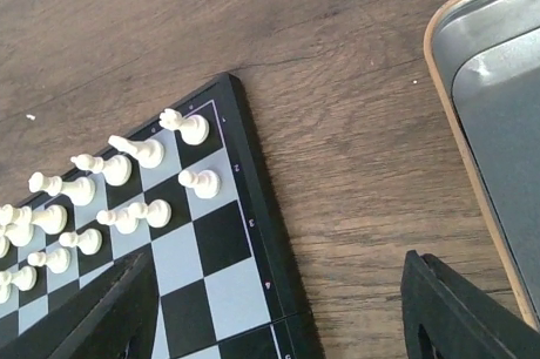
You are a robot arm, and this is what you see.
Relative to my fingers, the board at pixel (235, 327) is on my left.
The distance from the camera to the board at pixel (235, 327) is two hundred twenty-three millimetres.
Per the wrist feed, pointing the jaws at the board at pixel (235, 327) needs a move down.
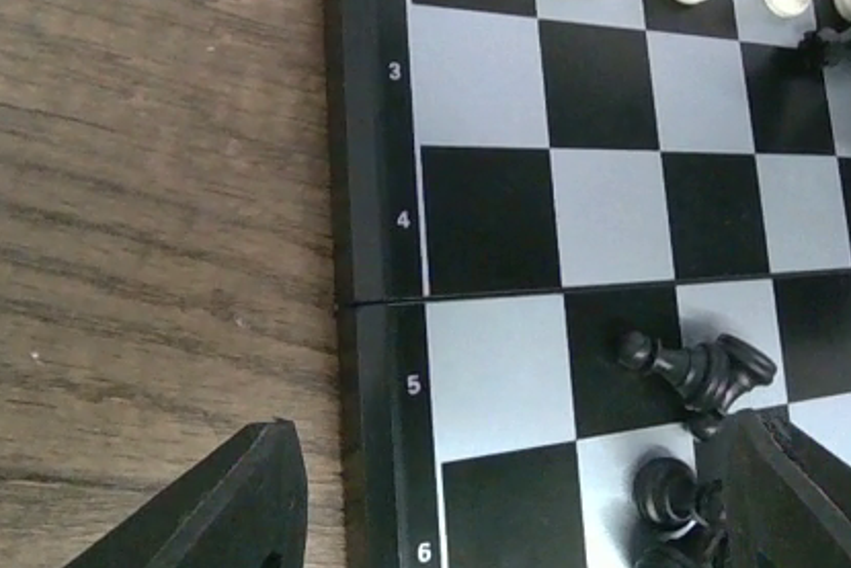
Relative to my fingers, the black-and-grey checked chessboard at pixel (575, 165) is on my right.
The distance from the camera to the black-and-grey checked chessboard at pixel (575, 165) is one hundred eighty-eight millimetres.
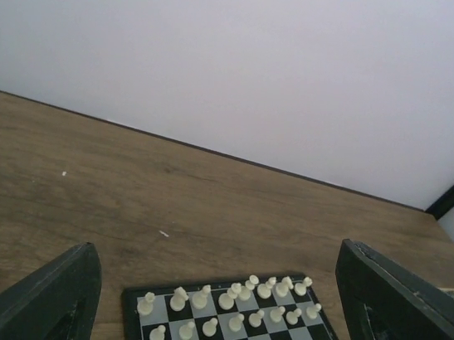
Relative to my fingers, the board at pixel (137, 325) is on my left.
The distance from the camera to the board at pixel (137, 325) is three hundred fifty-six millimetres.
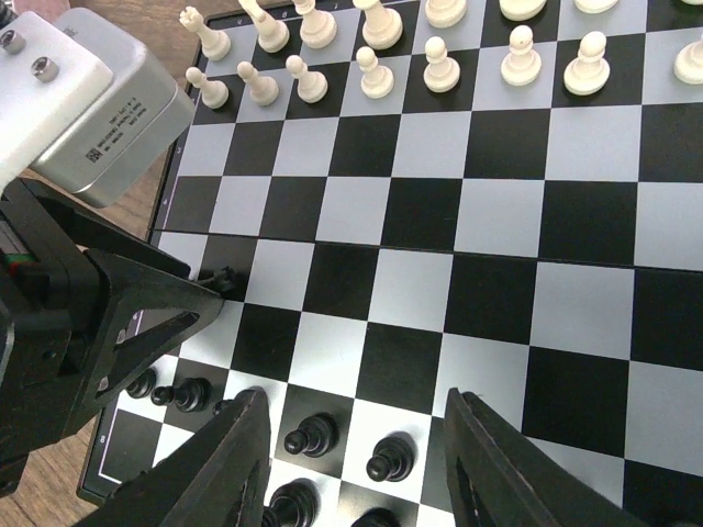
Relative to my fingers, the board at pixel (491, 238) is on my right.
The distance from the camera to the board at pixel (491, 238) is one hundred sixty-nine millimetres.
